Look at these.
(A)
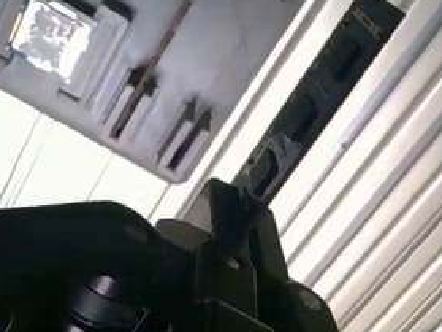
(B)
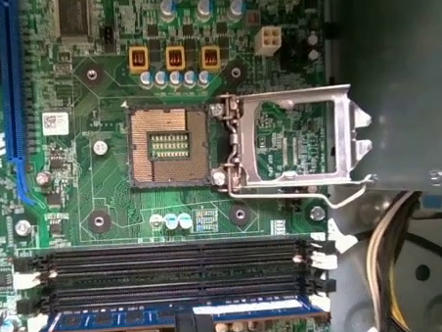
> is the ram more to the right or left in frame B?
Left.
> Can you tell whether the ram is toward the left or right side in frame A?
Right.
